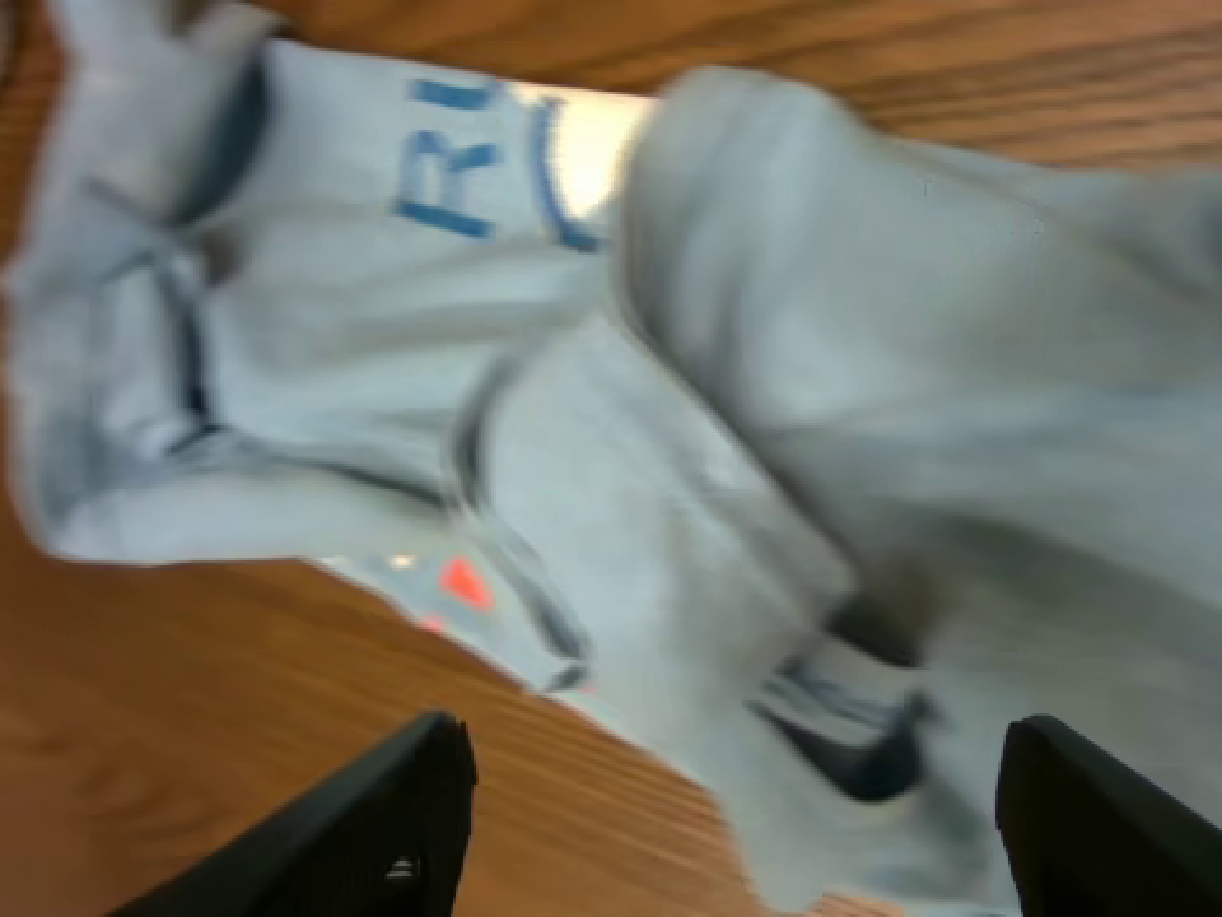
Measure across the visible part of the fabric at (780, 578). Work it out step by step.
Physical size ≈ 15.4 cm
Edges: (744, 857), (842, 109)
Apparent size = √((842 − 744)² + (857 − 109)²) = 754 px
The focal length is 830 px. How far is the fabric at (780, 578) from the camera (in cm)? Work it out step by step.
Distance from the camera = focal length × physical size ÷ apparent size = 830 × 15.4 ÷ 754 = 17.0 cm
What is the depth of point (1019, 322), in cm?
16.8
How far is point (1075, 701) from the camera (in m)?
0.166
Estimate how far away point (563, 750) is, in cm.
23.5
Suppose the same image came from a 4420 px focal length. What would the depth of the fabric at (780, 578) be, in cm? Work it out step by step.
Distance from the camera = focal length × physical size ÷ apparent size = 4420 × 15.4 ÷ 754 = 90.3 cm
